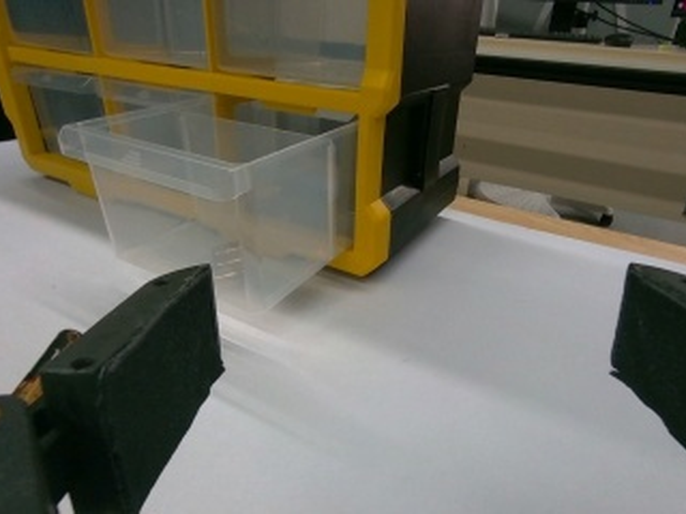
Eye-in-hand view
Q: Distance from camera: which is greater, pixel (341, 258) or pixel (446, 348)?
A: Pixel (341, 258) lies farther out.
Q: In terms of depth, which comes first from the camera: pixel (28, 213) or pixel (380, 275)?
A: pixel (380, 275)
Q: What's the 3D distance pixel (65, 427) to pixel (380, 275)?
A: roughly 26.6 centimeters
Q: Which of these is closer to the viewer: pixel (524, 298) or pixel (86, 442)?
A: Pixel (86, 442) is closer.
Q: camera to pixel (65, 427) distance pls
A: Approximately 6.3 centimeters.
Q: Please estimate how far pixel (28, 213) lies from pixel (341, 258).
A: Around 28.2 centimeters.
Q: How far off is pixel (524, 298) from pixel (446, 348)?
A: Straight line: 8.1 centimeters.
